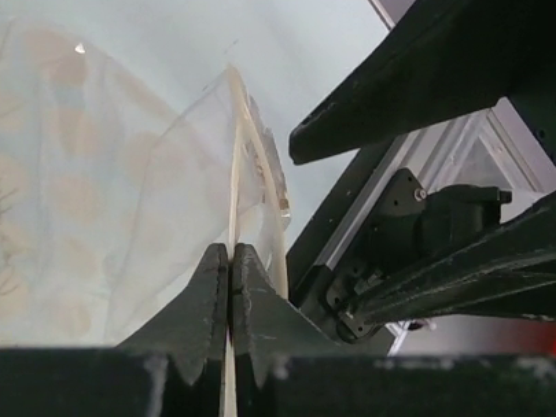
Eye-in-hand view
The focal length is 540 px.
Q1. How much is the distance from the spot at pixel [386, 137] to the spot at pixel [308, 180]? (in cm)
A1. 36.2 centimetres

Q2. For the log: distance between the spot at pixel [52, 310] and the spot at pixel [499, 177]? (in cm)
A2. 61.5 centimetres

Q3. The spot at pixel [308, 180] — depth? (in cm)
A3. 54.5 centimetres

